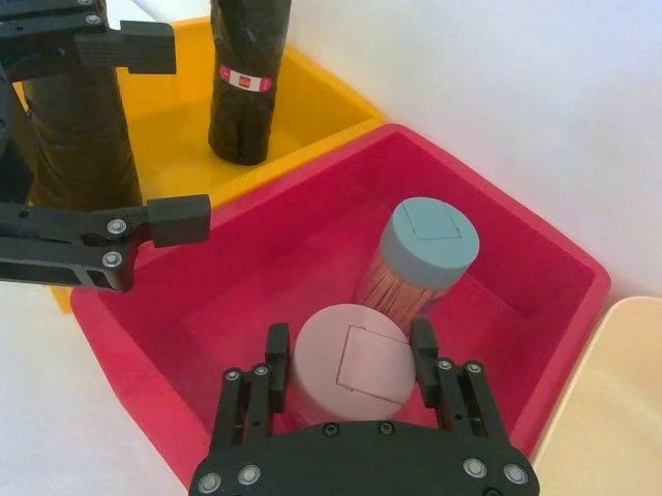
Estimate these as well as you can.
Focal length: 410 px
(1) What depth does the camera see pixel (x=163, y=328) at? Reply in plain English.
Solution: Around 216 millimeters.
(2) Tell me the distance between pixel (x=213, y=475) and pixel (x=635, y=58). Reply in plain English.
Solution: Around 268 millimeters, point to point.
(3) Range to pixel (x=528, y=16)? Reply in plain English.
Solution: Roughly 232 millimeters from the viewpoint.
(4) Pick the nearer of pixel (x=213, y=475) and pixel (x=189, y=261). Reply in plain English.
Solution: The nearer one is pixel (x=213, y=475).
